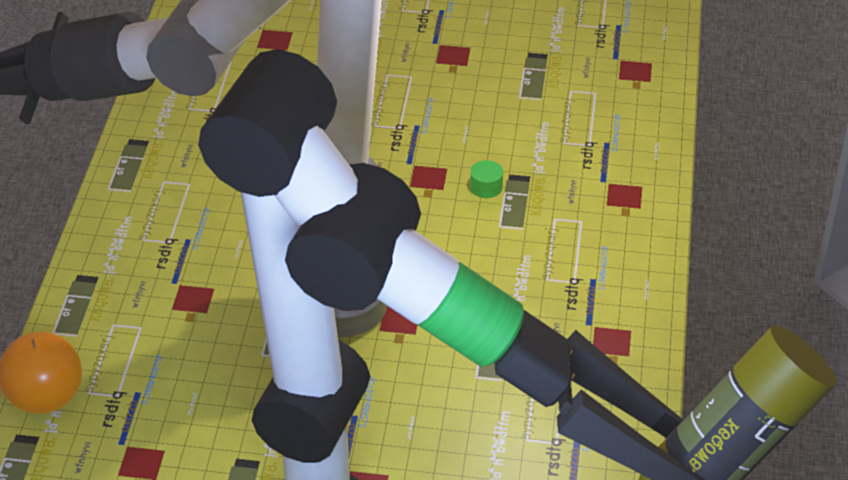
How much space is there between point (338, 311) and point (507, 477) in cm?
23.0

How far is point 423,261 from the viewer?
48.35 inches

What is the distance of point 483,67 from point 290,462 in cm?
67.9

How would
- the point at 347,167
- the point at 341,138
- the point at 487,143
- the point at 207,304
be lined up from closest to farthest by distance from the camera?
the point at 347,167 < the point at 341,138 < the point at 207,304 < the point at 487,143

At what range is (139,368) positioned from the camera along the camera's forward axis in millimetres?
1689

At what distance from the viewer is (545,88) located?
77.81 inches

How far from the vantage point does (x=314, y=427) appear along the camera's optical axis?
1391 millimetres

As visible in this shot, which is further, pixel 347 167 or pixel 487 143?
pixel 487 143

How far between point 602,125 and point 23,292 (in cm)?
123.5

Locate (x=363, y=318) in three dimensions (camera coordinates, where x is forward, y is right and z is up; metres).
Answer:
(1.701, -0.057, -0.074)

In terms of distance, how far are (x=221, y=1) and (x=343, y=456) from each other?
387mm

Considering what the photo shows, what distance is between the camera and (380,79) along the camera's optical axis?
78.25 inches

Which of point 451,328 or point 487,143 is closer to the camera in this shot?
point 451,328

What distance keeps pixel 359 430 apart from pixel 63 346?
0.276m

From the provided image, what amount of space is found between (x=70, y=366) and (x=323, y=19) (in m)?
0.402

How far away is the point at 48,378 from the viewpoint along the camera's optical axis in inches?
63.21

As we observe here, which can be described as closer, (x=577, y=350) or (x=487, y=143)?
(x=577, y=350)

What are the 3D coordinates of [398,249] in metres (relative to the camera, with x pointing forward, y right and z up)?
(1.223, -0.017, -0.006)

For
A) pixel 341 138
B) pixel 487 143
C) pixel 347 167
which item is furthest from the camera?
pixel 487 143

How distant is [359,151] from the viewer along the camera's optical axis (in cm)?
157.4

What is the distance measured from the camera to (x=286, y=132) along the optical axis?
47.21 inches

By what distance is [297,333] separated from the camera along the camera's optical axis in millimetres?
1343

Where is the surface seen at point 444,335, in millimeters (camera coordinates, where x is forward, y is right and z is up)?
(1246, 14, -66)
